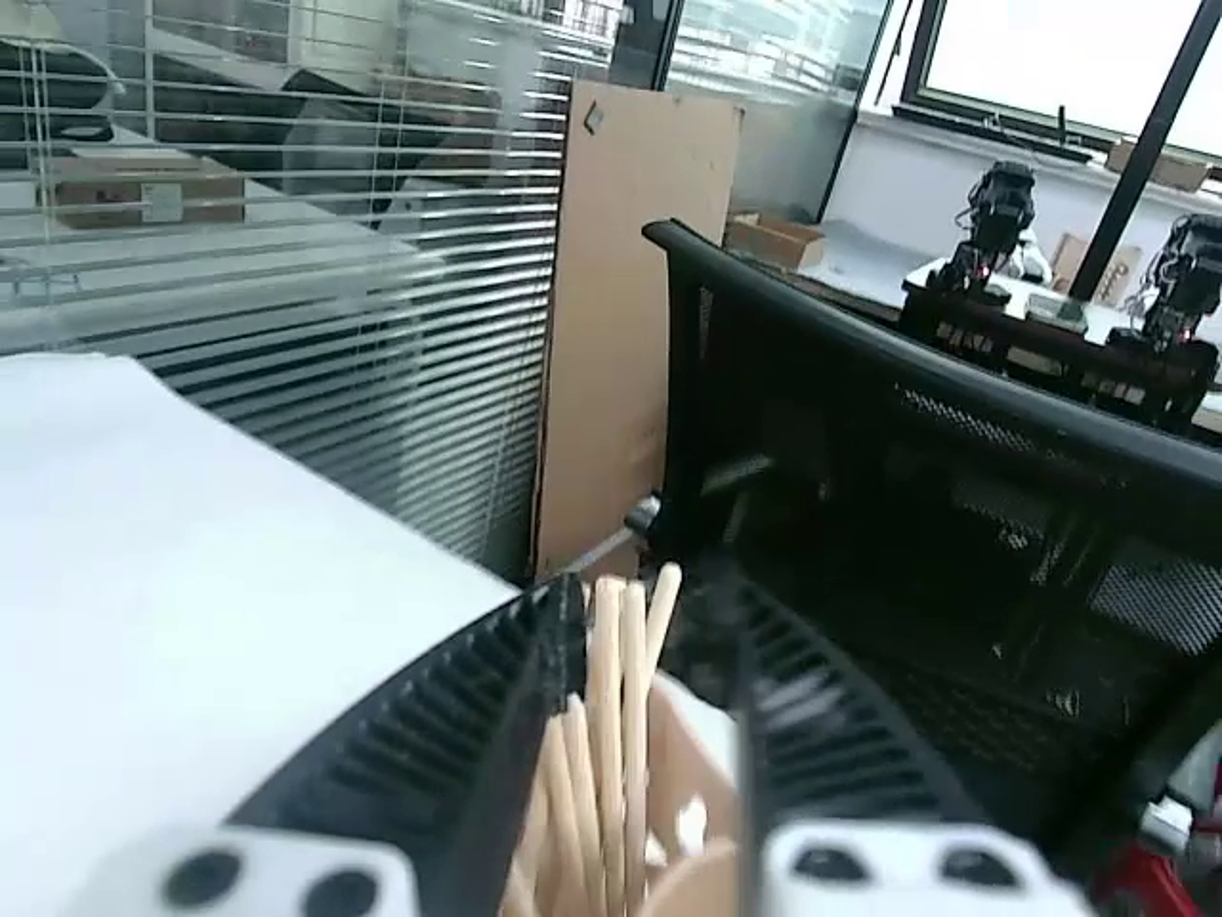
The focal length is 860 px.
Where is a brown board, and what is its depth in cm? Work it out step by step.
Position in the image: (646, 153)
Opposite edges: (598, 541), (658, 94)
Size in pixels = √((658 - 598)² + (541 - 94)²) = 451 px
True size ≈ 66.3 cm
Depth = focal length × true size / size in pixels = 860 × 66.3 / 451 = 126.4 cm
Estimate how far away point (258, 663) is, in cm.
42.3
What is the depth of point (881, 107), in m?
1.973
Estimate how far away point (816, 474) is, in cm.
64.7
